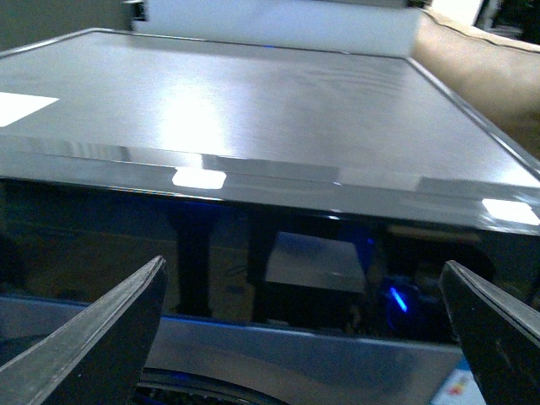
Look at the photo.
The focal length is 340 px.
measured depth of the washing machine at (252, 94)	374 mm.
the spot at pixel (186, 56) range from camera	502 mm.
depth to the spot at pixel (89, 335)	68 mm.
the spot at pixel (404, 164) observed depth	256 mm.
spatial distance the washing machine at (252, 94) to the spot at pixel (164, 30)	360 mm.
